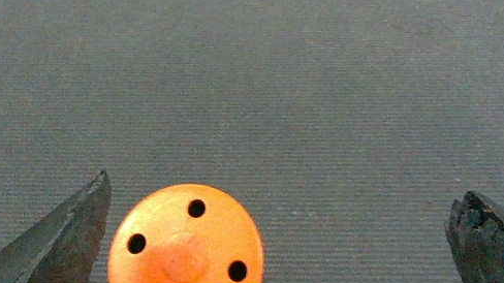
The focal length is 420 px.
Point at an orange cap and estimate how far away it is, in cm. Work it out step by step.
Location: (186, 253)
Edge pixels: (108, 260), (262, 260)
Span in pixels = 262 - 108 = 154 px
True span ≈ 4.2 cm
Depth = focal length × true span / span in pixels = 420 × 4.2 / 154 = 11.5 cm
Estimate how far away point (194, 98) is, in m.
0.25
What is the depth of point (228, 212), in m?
0.12
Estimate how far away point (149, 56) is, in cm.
27.2
